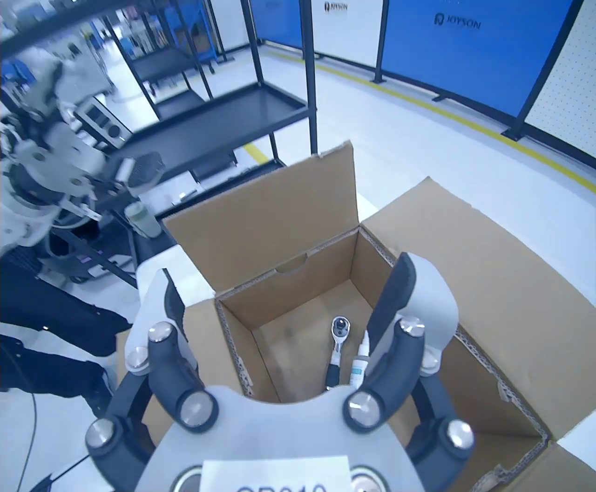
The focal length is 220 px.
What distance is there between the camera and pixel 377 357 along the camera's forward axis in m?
0.078

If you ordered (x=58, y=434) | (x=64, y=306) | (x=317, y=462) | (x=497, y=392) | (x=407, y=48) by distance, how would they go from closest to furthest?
(x=317, y=462) → (x=497, y=392) → (x=64, y=306) → (x=58, y=434) → (x=407, y=48)

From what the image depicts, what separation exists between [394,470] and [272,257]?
268 mm

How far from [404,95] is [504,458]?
8.692 ft

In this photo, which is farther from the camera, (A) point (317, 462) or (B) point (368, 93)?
(B) point (368, 93)

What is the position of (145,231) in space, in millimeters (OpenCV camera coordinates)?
(-604, -65, 926)

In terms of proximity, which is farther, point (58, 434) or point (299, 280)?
point (58, 434)

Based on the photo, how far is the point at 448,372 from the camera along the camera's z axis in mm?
275

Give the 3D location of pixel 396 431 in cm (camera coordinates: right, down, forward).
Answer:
(14.9, 25.7, 30.5)

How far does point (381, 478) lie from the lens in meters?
0.047

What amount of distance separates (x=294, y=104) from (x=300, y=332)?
645 millimetres

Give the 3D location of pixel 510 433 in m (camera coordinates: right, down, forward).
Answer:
(0.232, 0.193, 0.211)

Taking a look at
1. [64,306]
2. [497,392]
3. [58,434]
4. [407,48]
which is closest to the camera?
[497,392]

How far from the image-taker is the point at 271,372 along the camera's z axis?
14.47 inches

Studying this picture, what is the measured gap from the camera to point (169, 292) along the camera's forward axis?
9.5cm

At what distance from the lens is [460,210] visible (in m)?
0.287

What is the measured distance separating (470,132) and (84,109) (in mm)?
2297

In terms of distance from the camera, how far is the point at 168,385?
0.063m

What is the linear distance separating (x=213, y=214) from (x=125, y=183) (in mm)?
104

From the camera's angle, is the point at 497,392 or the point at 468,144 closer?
the point at 497,392

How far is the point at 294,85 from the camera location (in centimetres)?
231.6

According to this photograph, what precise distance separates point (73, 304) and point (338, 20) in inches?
125.91

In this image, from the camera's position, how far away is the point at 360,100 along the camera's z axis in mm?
2073
